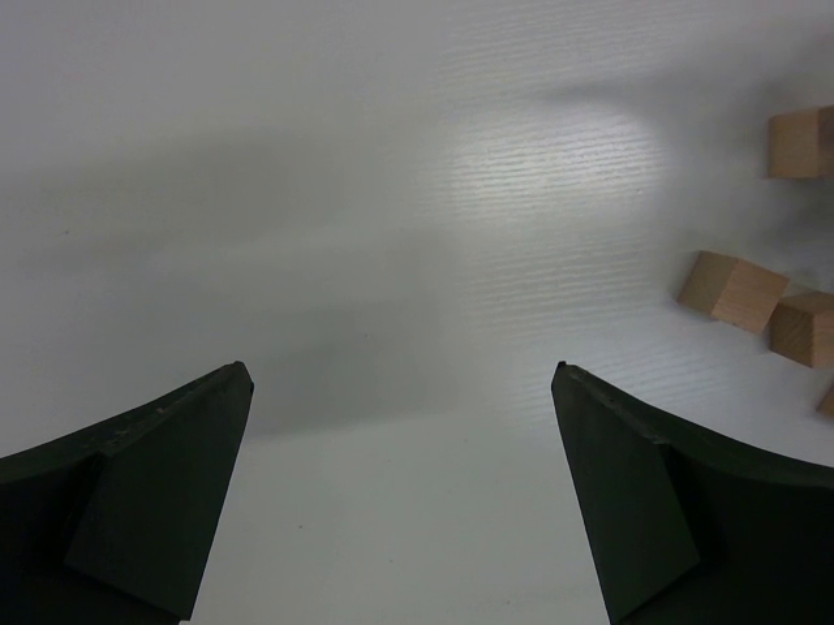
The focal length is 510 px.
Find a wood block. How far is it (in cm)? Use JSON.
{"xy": [803, 133], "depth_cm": 23.1}
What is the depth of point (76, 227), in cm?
24.0
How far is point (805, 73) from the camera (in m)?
0.243
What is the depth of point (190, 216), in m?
0.242
